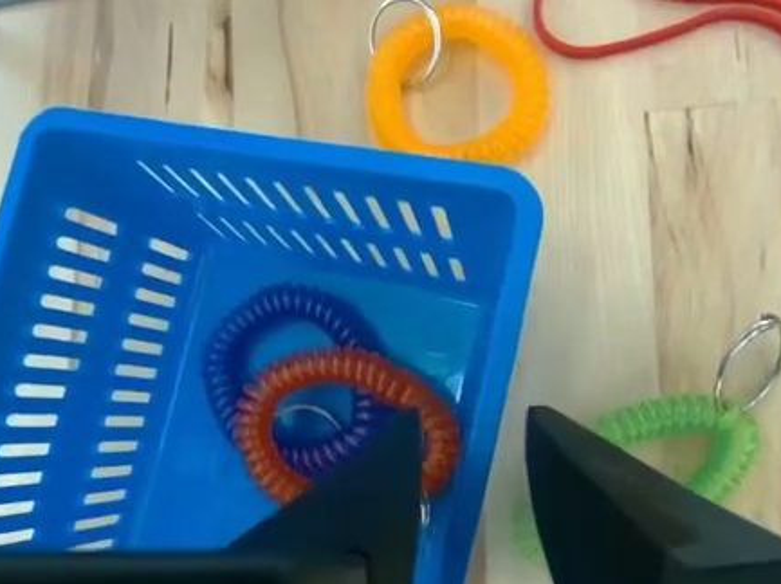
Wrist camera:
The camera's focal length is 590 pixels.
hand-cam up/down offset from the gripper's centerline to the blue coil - up 0.7 cm
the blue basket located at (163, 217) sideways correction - left 7.9 cm
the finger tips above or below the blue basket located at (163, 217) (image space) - below
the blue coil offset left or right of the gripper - left 4.9 cm
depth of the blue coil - 16.1 cm
